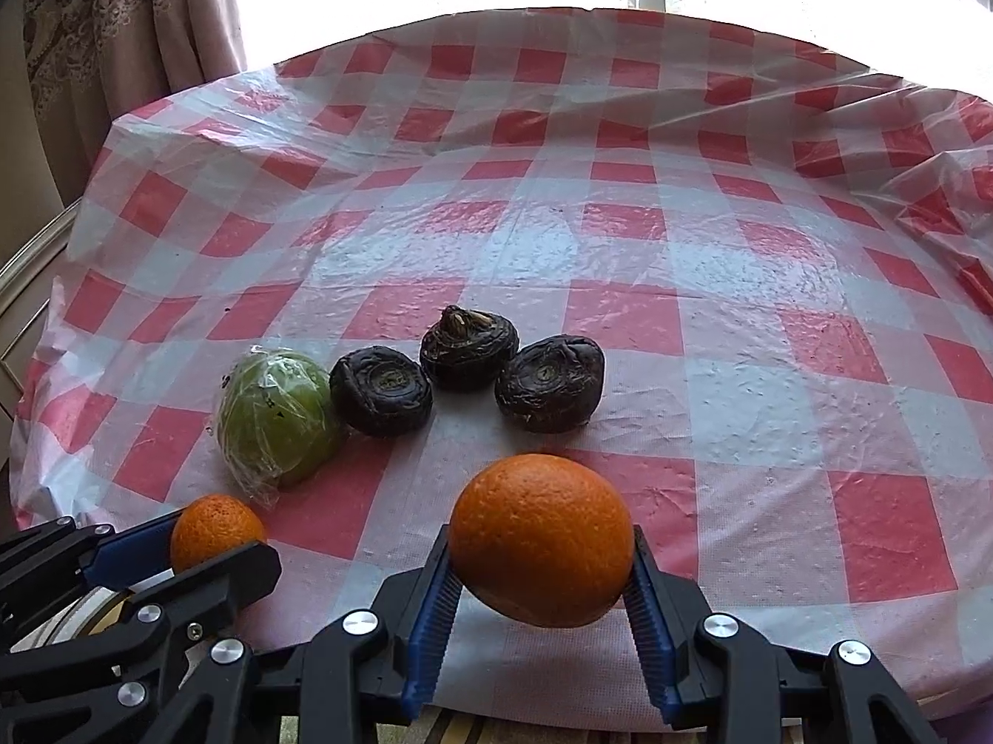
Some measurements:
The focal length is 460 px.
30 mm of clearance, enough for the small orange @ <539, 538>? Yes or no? No
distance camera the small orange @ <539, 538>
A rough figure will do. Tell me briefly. Depth: 89 mm.
